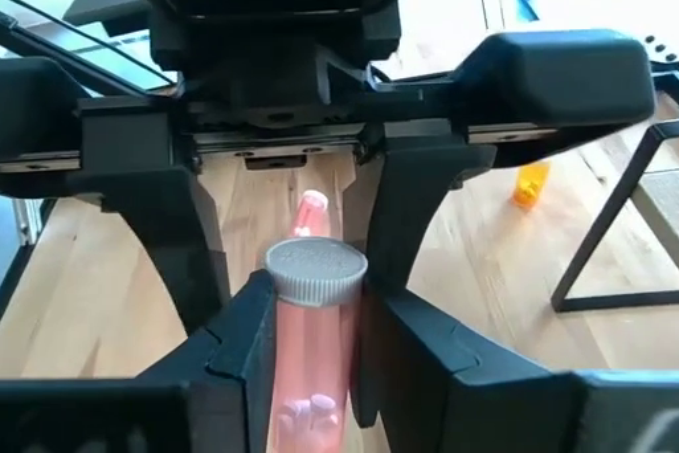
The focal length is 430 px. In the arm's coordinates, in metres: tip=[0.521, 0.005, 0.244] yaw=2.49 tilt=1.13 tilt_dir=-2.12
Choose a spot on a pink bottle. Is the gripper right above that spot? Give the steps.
Pink bottle: at (310, 354)
Where the gripper would land: (323, 288)
Gap right in the picture ≈ -0.004 m
Gap up in the picture ≈ -0.016 m
Picture right, in the arm's axes = (cos(yaw), sin(yaw)) = (cos(2.49), sin(2.49)) = (-0.795, 0.606)
Picture up, in the arm's axes = (-sin(yaw), cos(yaw)) = (-0.606, -0.795)
Move = gap right × picture right + gap up × picture up = -0.004 × (-0.795, 0.606) + (-0.016) × (-0.606, -0.795) = (0.013, 0.010) m
Goal = tip + move = (0.521, 0.005) + (0.013, 0.010) = (0.534, 0.015) m
Length of the move = √(0.013² + 0.010²) = 0.016 m
Lined up (within 0.02 m)? 0.016 < 0.02, so yes
